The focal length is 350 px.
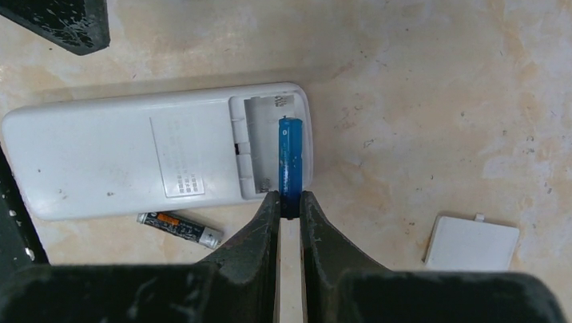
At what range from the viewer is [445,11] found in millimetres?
153

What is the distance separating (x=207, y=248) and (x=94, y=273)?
6.38 inches

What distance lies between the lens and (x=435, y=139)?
0.173 m

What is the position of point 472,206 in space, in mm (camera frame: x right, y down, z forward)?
(103, 25, 185)

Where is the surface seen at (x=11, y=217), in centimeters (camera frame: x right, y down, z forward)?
(-14.0, 2.8, 18.2)

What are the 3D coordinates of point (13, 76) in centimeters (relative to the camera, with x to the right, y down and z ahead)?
(-12.4, -3.9, 16.1)

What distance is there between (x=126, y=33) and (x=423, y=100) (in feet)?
0.466

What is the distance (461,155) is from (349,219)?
68mm

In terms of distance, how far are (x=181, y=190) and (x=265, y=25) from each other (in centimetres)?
8.4

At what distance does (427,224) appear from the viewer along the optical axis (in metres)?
0.188

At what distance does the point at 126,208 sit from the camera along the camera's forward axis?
0.533ft

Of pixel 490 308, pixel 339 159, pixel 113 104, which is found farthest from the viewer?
pixel 339 159

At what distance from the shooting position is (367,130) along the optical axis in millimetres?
171

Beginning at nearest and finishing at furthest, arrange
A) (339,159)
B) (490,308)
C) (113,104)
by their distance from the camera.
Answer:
(490,308), (113,104), (339,159)

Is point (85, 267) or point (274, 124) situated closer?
point (85, 267)

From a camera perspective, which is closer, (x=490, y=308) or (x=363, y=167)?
(x=490, y=308)

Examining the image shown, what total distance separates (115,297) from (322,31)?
0.479ft

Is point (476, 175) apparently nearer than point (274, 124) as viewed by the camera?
No

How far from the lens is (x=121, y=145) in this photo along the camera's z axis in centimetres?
15.3

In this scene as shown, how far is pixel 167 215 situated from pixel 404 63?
0.139 meters

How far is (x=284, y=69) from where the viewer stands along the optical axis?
0.161 m

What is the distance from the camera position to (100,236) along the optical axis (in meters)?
0.187

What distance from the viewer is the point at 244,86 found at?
0.506ft
